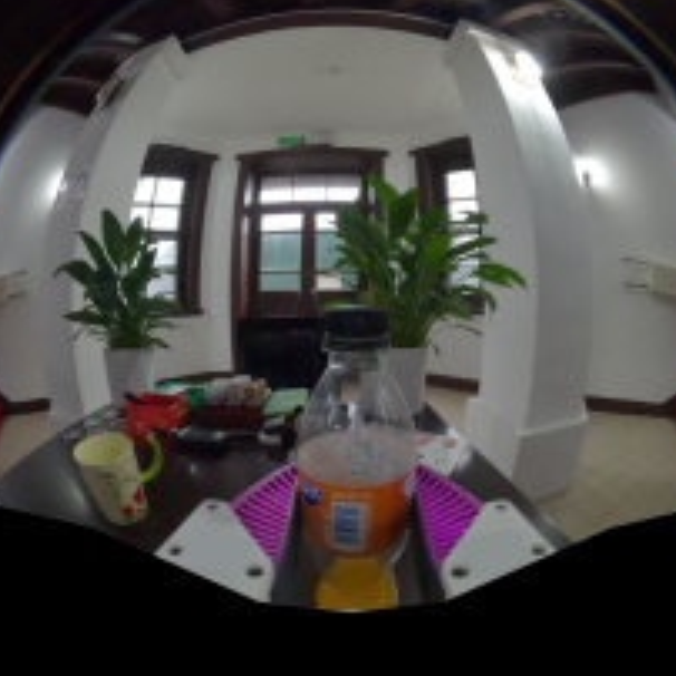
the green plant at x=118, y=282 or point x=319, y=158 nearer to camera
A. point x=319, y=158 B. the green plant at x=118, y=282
B
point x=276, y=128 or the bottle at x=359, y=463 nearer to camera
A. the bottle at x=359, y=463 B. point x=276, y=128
A
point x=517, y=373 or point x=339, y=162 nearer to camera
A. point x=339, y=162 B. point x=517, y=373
B
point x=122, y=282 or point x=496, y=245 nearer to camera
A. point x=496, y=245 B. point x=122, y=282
B
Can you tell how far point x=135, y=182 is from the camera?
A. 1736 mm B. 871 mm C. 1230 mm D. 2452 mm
C
